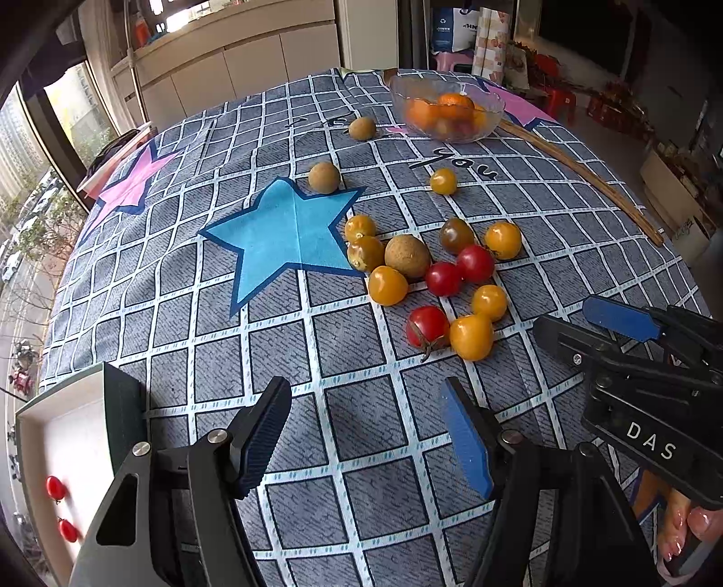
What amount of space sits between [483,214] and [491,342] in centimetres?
11.0

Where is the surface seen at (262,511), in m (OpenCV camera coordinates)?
(-0.051, 0.101, 0.105)

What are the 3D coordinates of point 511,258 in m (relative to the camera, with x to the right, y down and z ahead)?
(0.100, -0.034, 0.168)

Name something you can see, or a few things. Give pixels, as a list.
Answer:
- white tray [68, 447]

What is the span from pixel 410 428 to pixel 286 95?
46.0 centimetres

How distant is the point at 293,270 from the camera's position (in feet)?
0.56

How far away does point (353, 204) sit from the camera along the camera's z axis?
0.20 meters

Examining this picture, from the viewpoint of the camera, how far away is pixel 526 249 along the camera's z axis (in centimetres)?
17.2

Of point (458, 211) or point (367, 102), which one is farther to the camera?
point (367, 102)

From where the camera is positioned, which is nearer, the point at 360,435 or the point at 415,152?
the point at 360,435

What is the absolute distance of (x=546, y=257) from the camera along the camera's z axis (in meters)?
0.17

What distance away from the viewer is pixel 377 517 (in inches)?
4.08

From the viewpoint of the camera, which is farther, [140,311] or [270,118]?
[270,118]

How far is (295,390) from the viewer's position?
0.14 m

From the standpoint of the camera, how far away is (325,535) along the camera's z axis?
10.0cm

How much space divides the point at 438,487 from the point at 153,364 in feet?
0.60

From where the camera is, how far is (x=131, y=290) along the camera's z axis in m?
0.17

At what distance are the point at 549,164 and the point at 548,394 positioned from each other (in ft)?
0.83
